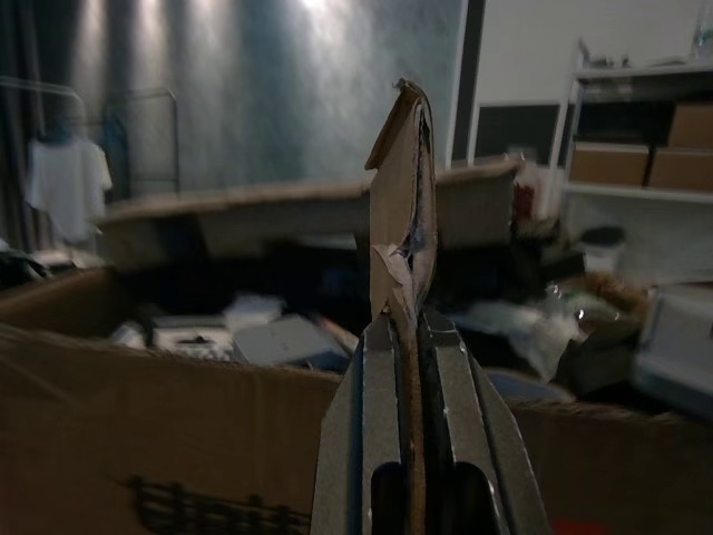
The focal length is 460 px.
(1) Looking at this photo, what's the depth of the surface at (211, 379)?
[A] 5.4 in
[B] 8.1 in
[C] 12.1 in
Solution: B
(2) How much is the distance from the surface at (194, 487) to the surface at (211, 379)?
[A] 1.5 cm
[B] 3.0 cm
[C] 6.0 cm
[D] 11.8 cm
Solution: C
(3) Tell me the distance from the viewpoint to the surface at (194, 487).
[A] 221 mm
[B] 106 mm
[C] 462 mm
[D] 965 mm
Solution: A
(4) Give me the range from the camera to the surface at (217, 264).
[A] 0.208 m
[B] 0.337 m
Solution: B
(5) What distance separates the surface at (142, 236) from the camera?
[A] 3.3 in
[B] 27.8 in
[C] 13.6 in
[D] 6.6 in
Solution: C
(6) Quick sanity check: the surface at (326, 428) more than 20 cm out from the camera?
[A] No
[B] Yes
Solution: A
